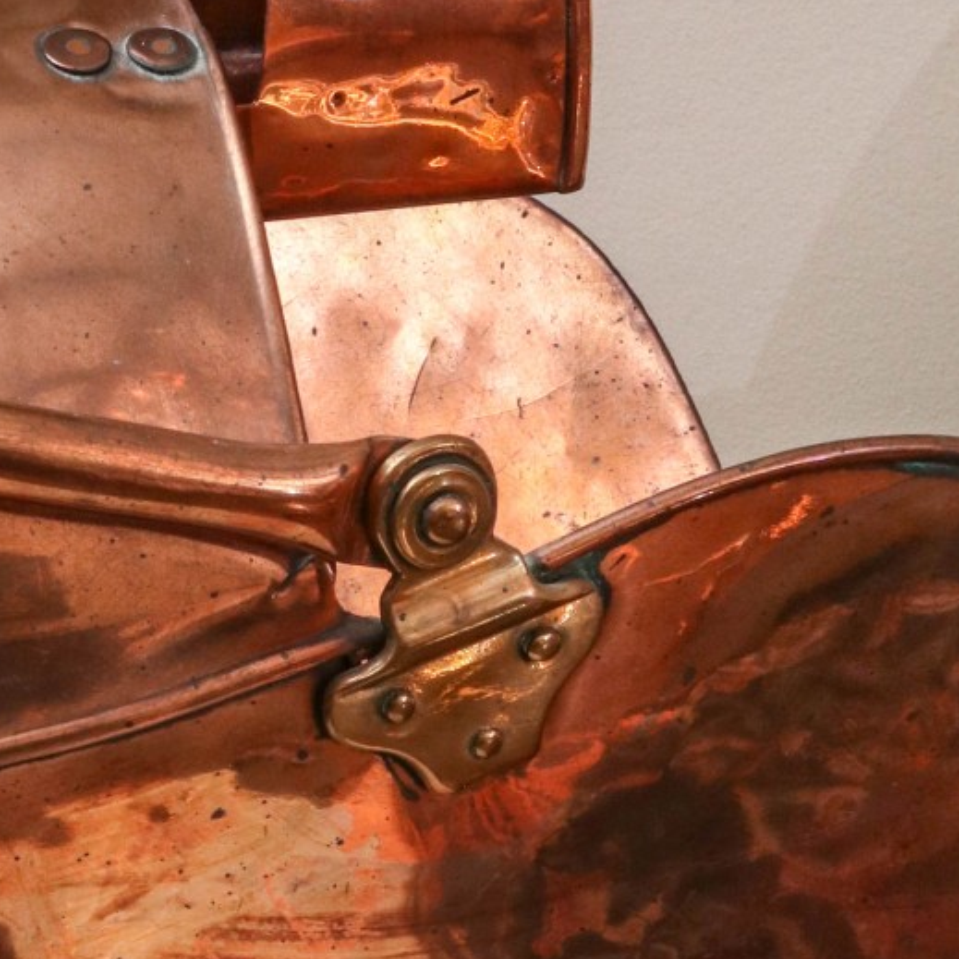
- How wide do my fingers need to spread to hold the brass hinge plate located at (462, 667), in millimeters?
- Just about 61 mm.
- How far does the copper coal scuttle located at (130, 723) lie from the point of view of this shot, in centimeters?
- About 87.6 cm.
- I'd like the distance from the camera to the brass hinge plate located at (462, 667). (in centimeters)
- Estimated at 88.5 cm.
